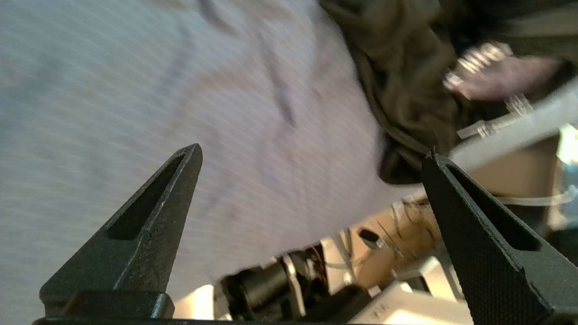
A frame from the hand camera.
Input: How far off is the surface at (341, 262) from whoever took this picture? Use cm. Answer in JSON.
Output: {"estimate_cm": 81.4}
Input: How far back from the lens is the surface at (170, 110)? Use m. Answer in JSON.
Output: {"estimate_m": 0.199}
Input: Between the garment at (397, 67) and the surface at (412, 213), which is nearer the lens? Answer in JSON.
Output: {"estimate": "garment at (397, 67)"}
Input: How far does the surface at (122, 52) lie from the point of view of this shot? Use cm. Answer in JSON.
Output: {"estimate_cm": 17.7}
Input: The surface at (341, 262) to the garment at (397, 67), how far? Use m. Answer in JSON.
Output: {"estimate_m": 0.640}
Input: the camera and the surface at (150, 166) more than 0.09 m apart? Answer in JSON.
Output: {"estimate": true}
